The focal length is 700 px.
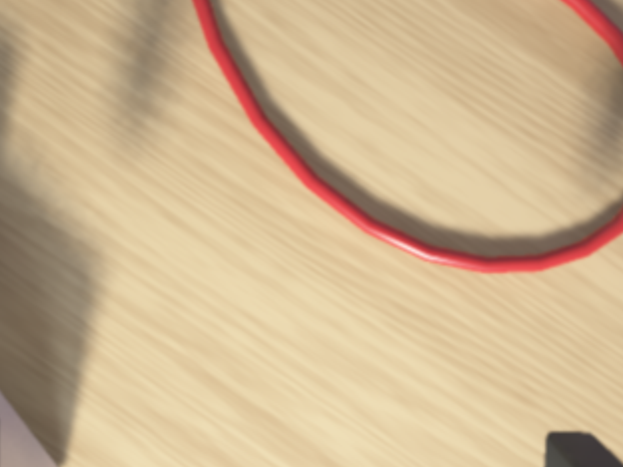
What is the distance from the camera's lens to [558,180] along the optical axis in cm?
17.4

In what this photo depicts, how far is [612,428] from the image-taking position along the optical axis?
17.2 centimetres

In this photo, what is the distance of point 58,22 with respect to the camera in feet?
0.60

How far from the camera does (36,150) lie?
0.601 feet

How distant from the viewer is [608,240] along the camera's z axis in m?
0.17

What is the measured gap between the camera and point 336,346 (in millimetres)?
177

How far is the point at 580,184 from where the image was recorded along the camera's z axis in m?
0.17
